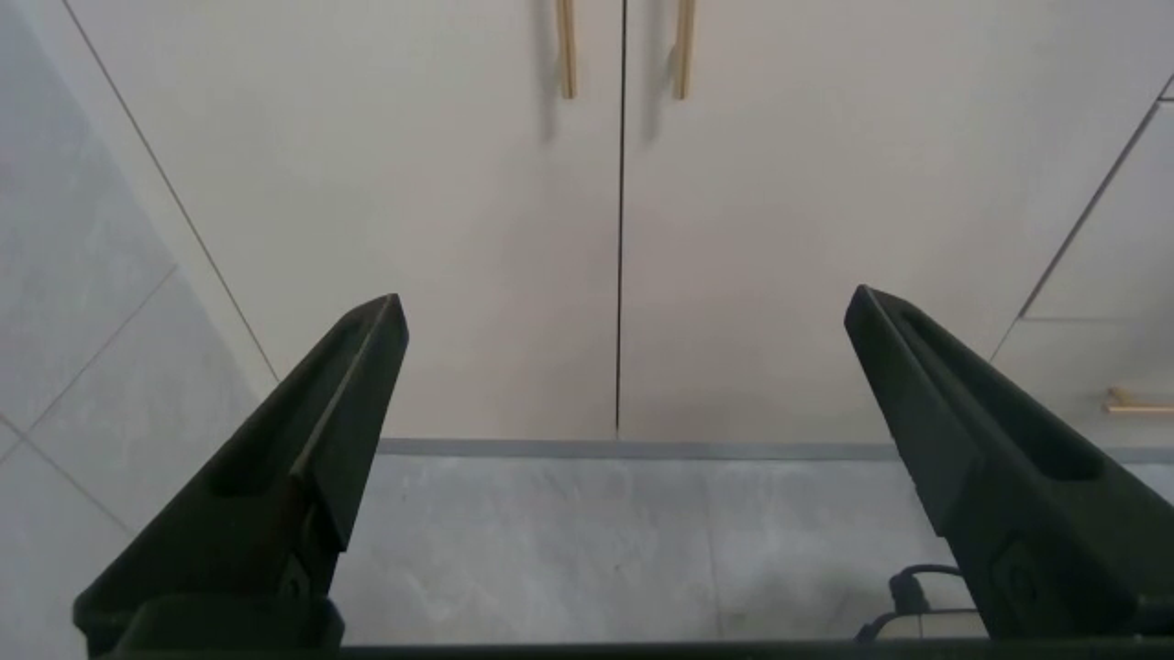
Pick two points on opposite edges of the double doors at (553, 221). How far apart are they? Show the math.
Real size ~ 76.1 cm
Opposite edges: (191, 221), (1075, 221)
Size in pixels = 1075 - 191 = 884 px
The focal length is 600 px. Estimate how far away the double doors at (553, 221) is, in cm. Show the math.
Distance from the camera = focal length * real size / size in pixels = 600 * 76.1 / 884 = 51.7 cm
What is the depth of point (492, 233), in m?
0.521
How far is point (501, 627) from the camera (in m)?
0.678
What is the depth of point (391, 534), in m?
0.754
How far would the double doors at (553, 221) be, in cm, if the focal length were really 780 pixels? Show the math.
Distance from the camera = focal length * real size / size in pixels = 780 * 76.1 / 884 = 67.1 cm
